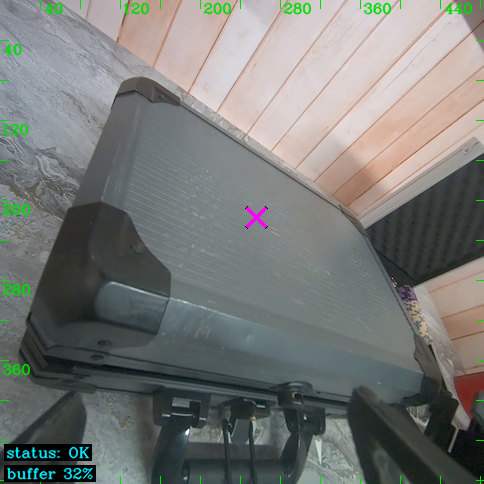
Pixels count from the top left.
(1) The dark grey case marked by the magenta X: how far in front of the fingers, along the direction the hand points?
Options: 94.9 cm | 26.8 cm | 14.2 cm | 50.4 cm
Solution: 14.2 cm
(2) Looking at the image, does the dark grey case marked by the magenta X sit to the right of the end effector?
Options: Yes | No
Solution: Yes
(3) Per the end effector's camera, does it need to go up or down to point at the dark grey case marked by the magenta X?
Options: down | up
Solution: up
